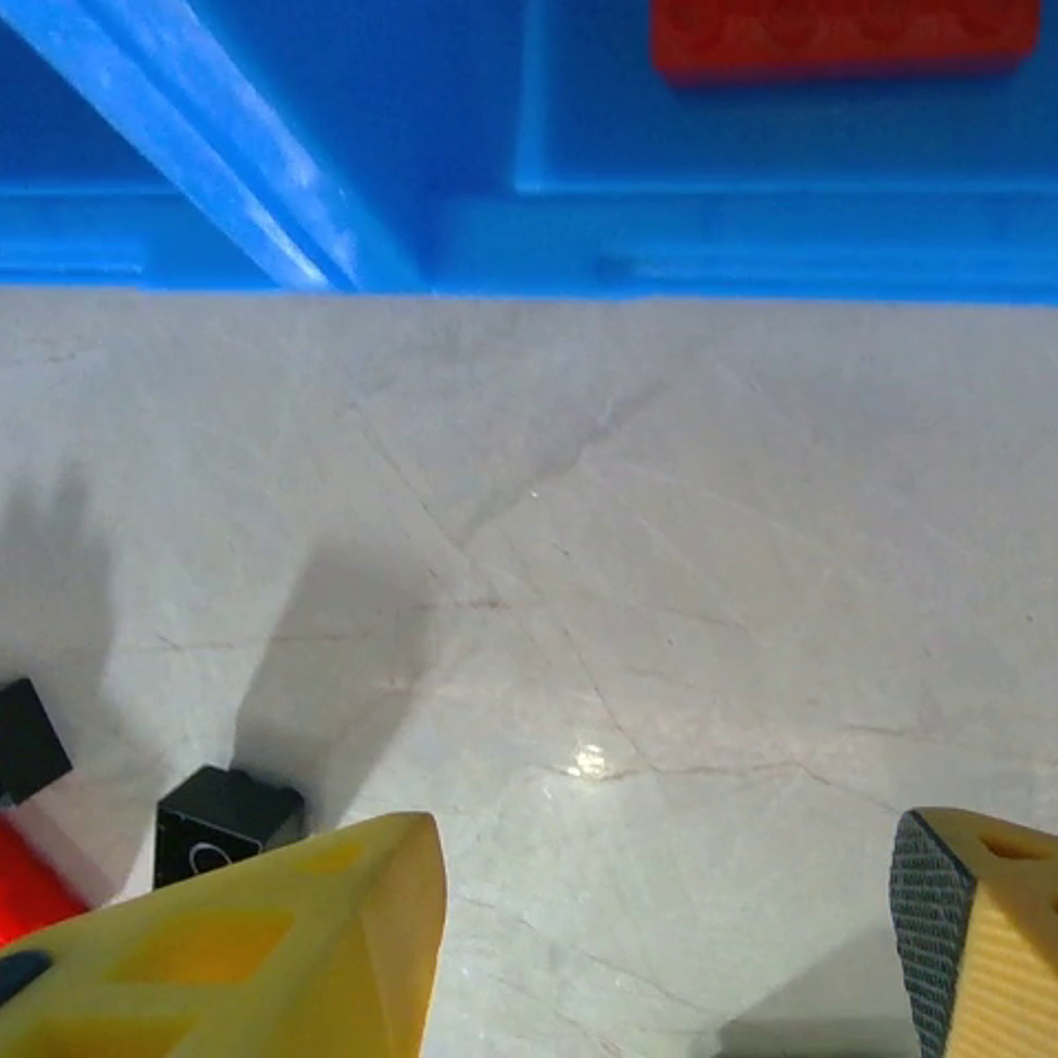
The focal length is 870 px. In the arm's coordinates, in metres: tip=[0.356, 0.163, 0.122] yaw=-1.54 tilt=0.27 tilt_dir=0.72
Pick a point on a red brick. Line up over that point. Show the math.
Red brick: at (843, 36)
Spot straight below the gripper: (749, 566)
Error right in the image ≈ 0.016 m
Error up in the image ≈ 0.102 m
Image right, in the arm's axes = (cos(yaw), sin(yaw)) = (cos(-1.54), sin(-1.54)) = (0.031, -1.000)
Image up, in the arm's axes = (-sin(yaw), cos(yaw)) = (1.000, 0.031)
Move = error right × image right + error up × image up = 0.016 × (0.031, -1.000) + 0.102 × (1.000, 0.031) = (0.102, -0.013) m
New position = tip + move = (0.356, 0.163) + (0.102, -0.013) = (0.458, 0.150) m
Length of the move = √(0.102² + (-0.013)²) = 0.103 m
Lined up before the move (within 0.02 m)? 0.103 ≥ 0.02, so no
